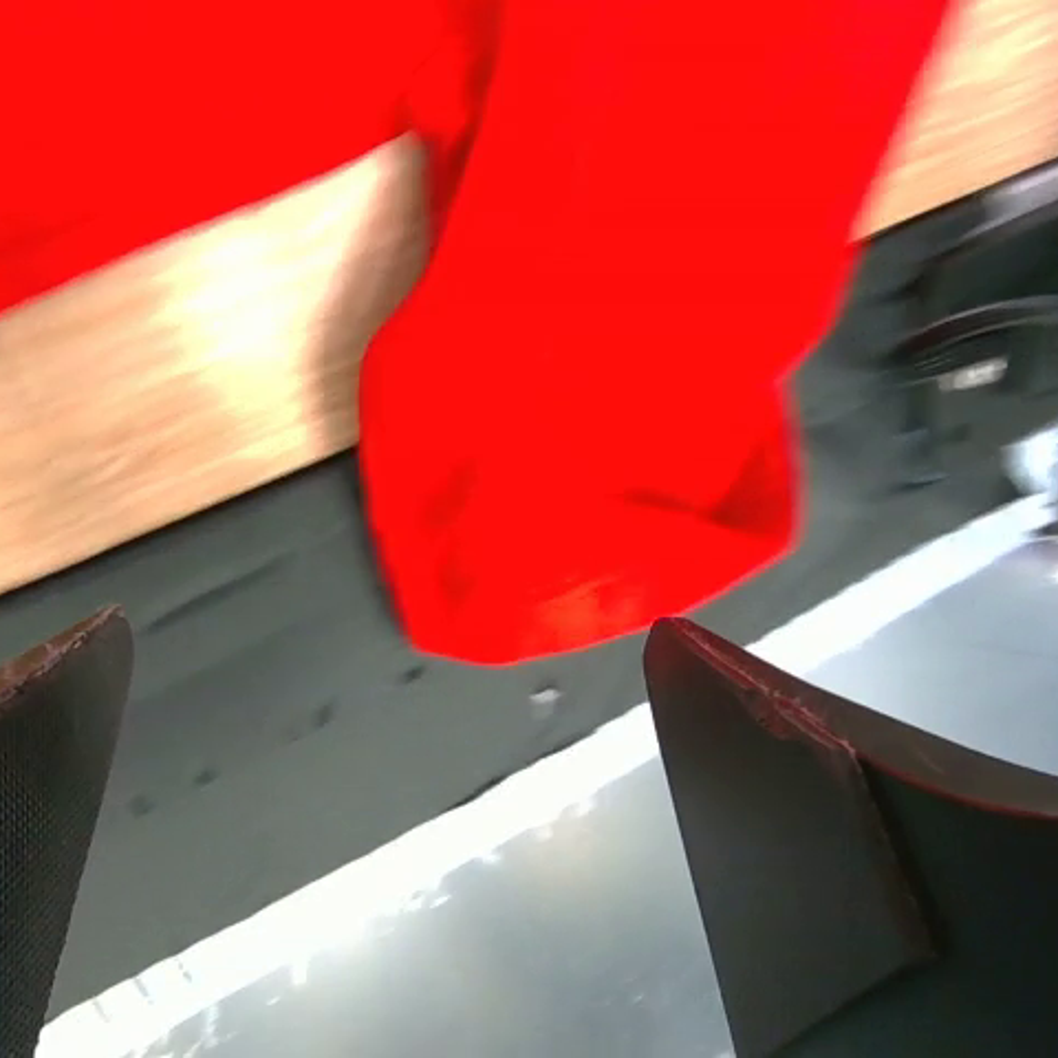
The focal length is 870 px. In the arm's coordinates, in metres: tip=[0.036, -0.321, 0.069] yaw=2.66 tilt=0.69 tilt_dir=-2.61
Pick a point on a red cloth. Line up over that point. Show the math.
Red cloth: pixel (655, 170)
Spot straight below the gripper: (291, 540)
Error right in the picture ≈ 0.088 m
Error up in the picture ≈ 0.083 m
Picture right, in the arm's axes = (cos(yaw), sin(yaw)) = (cos(2.66), sin(2.66)) = (-0.886, 0.463)
Picture up, in the arm's axes = (-sin(yaw), cos(yaw)) = (-0.463, -0.886)
Move = error right × picture right + error up × picture up = 0.088 × (-0.886, 0.463) + 0.083 × (-0.463, -0.886) = (-0.116, -0.033) m
Target = tip + move = (0.036, -0.321) + (-0.116, -0.033) = (-0.080, -0.354) m
Distance to move = √((-0.116)² + (-0.033)²) = 0.121 m
Lined up before the move (within 0.02 m)? 0.121 ≥ 0.02, so no
